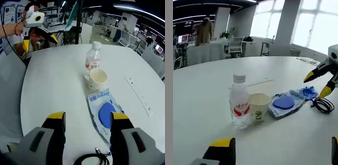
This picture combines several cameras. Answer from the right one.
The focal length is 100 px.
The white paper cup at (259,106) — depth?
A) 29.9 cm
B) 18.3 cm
A) 29.9 cm
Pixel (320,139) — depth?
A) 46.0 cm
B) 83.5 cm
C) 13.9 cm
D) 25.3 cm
D) 25.3 cm
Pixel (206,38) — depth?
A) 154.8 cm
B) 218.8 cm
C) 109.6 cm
B) 218.8 cm
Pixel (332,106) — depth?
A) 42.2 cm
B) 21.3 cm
A) 42.2 cm
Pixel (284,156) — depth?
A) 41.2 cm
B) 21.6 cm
B) 21.6 cm
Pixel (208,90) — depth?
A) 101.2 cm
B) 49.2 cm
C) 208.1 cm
B) 49.2 cm
